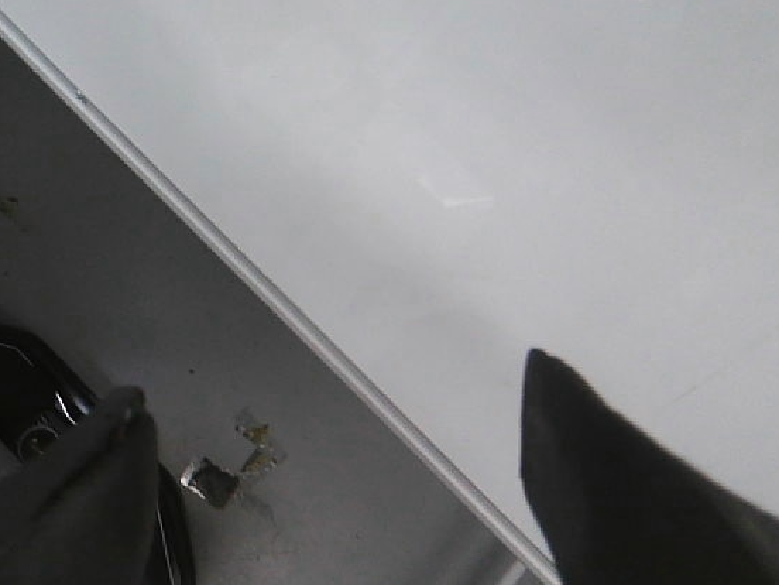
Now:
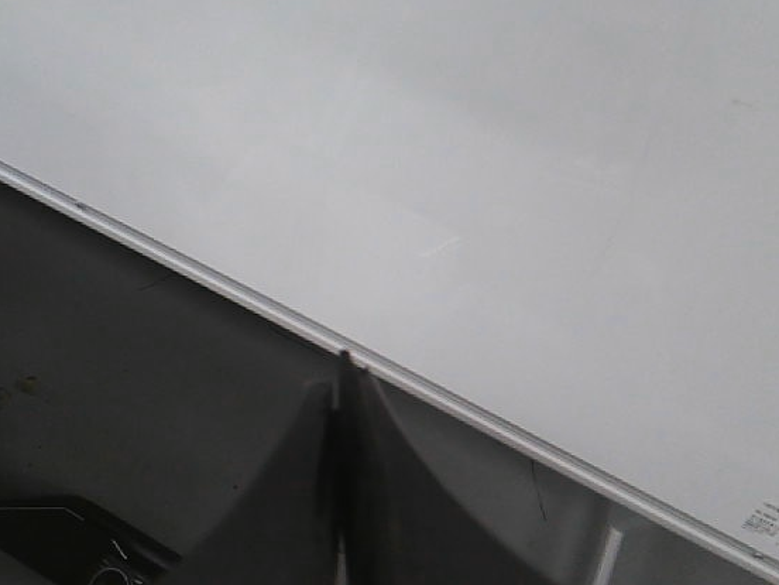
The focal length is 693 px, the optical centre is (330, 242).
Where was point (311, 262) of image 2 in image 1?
[330, 268]
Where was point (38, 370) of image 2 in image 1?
[22, 194]
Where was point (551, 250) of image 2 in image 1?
[620, 377]
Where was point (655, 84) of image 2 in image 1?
out of view
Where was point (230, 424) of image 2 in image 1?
[202, 309]
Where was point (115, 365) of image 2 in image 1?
[101, 213]
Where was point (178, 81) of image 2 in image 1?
[234, 7]
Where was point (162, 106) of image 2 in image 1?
[207, 29]
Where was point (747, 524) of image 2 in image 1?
out of view
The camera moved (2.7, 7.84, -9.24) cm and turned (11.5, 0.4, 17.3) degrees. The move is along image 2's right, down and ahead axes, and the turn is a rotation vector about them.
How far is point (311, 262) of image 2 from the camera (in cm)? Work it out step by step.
In image 1: (330, 268)
Lens distortion: small
Corrected for the turn = (330, 268) rotated by (-11.5, -0.4, -17.3) degrees = (354, 408)
Shift in y = 408 - 262 = 146 px
Pixels from centre = 408 - 242 = 166 px
Depth = (focal length × move down - pixels from centre × move ahead) / shift = (693 × 7.84 - 166 × (-9.24)) / 146 = (5433.12 - (-1533.84)) / 146 = 6966.96 / 146 = 47.7 cm
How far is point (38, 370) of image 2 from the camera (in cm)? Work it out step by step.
In image 1: (22, 194)
Lens distortion: small
Corrected for the turn = (22, 194) rotated by (-11.5, -0.4, -17.3) degrees = (31, 429)
Shift in y = 429 - 370 = 59 px
Pixels from centre = 429 - 242 = 187 px
Depth = (focal length × move down - pixels from centre × move ahead) / shift = (693 × 7.84 - 187 × (-9.24)) / 59 = (5433.12 - (-1727.88)) / 59 = 7161 / 59 = 121.4 cm
